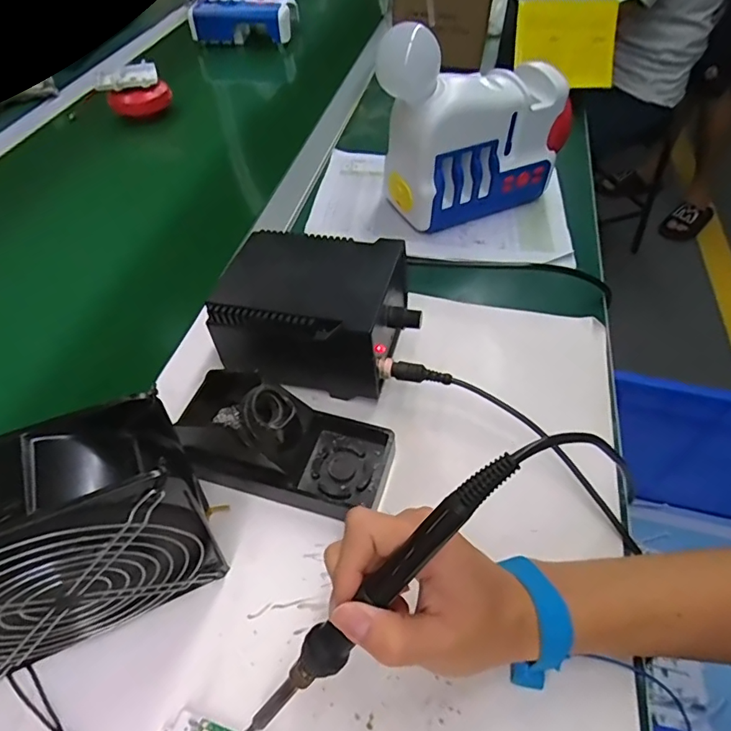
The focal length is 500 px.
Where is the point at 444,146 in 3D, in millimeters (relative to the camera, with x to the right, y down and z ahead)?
(80, -223, 506)

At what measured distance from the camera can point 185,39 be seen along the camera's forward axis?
0.884m

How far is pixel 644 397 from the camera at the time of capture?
65.6 centimetres

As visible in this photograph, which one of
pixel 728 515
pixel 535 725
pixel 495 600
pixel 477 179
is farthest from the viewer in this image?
pixel 728 515

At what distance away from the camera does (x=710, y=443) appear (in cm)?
68.5

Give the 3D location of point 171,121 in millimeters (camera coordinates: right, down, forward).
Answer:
(-286, -360, 736)

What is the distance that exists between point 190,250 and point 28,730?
613 millimetres

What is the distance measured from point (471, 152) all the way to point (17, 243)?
59.1 cm

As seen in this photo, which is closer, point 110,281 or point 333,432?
point 333,432

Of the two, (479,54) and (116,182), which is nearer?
(116,182)

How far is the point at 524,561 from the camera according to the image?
30.1 centimetres

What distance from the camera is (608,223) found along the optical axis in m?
1.468

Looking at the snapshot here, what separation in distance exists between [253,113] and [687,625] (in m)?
1.086

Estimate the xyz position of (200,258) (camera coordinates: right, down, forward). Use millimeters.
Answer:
(-251, -163, 760)

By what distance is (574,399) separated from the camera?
0.479 m

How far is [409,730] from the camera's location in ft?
0.924

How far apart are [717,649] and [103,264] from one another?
78.9cm

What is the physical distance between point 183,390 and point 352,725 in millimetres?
268

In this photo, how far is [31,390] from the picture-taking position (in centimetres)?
67.8

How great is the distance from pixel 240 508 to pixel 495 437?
0.208 metres

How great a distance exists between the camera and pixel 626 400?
672 millimetres

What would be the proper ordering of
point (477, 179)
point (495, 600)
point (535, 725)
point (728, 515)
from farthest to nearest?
point (728, 515)
point (477, 179)
point (535, 725)
point (495, 600)
